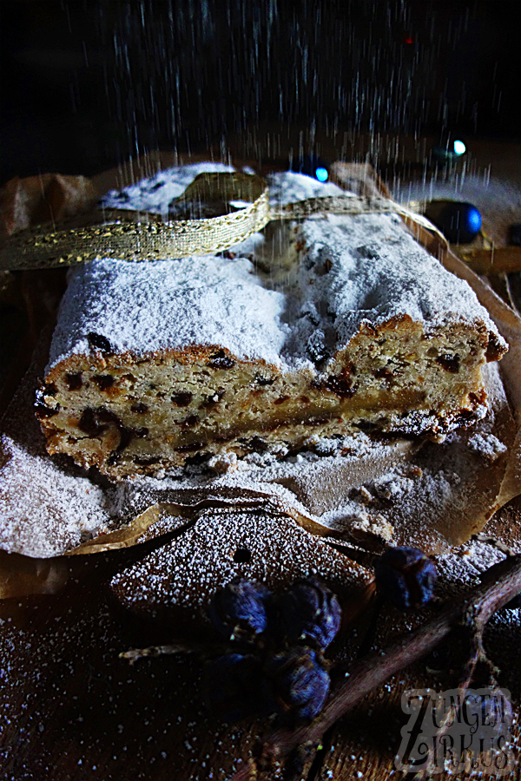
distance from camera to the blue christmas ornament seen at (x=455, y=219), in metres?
0.330 metres
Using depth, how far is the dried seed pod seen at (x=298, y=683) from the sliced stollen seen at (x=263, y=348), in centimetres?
10.4 centimetres
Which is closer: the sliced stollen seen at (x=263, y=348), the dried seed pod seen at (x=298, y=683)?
the dried seed pod
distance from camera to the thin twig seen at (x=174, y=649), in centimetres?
19.3 centimetres
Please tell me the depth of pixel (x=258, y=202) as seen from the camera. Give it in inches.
11.8 inches
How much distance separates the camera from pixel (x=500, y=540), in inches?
9.4 inches
